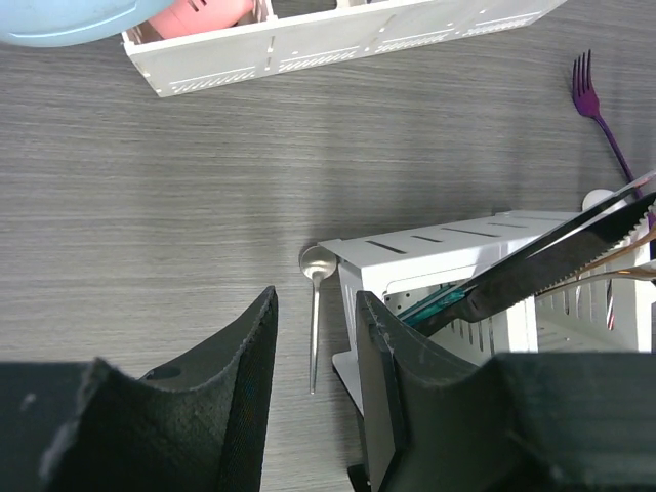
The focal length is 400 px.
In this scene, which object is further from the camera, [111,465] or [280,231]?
[280,231]

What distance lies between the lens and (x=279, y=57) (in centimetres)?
28.1

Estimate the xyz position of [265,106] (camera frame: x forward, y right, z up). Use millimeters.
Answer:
(316, -50, 112)

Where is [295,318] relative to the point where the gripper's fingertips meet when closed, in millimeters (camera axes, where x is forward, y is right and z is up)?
(189, -25, -41)

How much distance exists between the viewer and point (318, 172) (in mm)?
330

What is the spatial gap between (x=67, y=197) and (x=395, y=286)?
0.813 feet

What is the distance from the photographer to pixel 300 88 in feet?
1.051

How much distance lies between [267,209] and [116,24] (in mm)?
158

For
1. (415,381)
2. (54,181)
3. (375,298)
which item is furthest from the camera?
(54,181)

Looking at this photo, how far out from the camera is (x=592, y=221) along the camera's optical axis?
18.1cm

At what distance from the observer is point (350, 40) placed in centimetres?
28.3

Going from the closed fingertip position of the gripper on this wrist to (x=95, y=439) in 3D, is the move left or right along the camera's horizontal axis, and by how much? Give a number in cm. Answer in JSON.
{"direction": "left", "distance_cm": 1.6}

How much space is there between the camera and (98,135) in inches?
11.55

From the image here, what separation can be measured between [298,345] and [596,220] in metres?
0.238

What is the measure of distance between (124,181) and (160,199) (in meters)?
0.028

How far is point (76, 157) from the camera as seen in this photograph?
0.958 feet

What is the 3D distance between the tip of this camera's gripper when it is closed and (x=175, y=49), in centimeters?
17.2

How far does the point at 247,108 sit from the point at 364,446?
1.002 feet

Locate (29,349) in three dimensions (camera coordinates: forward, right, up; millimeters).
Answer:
(298, -225, -76)

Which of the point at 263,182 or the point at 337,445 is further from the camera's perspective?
the point at 337,445

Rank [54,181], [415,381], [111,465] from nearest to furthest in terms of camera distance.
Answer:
[111,465], [415,381], [54,181]

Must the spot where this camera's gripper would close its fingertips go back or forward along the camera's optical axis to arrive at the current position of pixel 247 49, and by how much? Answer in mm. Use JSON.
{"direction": "forward", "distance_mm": 103}

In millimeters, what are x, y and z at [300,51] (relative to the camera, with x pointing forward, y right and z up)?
(280, -20, 137)

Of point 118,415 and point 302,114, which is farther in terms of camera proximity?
point 302,114

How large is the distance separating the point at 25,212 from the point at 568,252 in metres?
0.350

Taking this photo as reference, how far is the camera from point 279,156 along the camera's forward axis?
322 mm

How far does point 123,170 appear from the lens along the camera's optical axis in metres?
0.299
